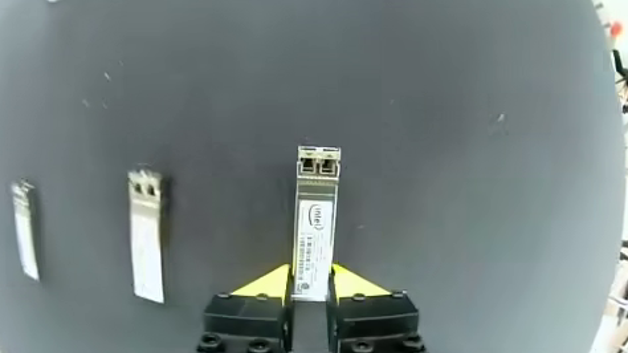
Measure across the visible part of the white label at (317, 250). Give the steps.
True span ≈ 1.3 cm
Edge pixels: (298, 250), (332, 251)
Span in the image = sqrt((332 - 298)^2 + (251 - 250)^2) = 34 px
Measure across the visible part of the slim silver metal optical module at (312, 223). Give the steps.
True span ≈ 1.4 cm
Edge pixels: (294, 223), (334, 224)
Span in the image = sqrt((334 - 294)^2 + (224 - 223)^2) = 40 px
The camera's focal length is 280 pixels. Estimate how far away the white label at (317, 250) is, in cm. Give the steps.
Distance from the camera = focal length * true span / span in the image = 280 * 1.3 / 34 = 10.7 cm
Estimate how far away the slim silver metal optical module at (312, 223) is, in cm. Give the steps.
Distance from the camera = focal length * true span / span in the image = 280 * 1.4 / 40 = 9.8 cm
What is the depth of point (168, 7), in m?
0.10
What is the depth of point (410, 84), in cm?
11.1
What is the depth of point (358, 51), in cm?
10.9
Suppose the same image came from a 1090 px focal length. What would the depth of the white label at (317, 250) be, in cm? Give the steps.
Distance from the camera = focal length * true span / span in the image = 1090 * 1.3 / 34 = 41.7 cm
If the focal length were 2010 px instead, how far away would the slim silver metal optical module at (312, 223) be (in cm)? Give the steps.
Distance from the camera = focal length * true span / span in the image = 2010 * 1.4 / 40 = 70.3 cm
